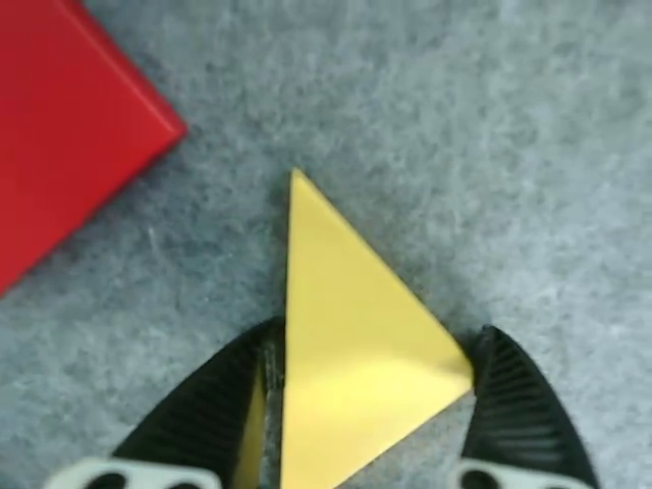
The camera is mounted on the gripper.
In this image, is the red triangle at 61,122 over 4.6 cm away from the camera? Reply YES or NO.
YES
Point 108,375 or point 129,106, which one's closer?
Point 129,106
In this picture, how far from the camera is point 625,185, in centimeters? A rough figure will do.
11 cm
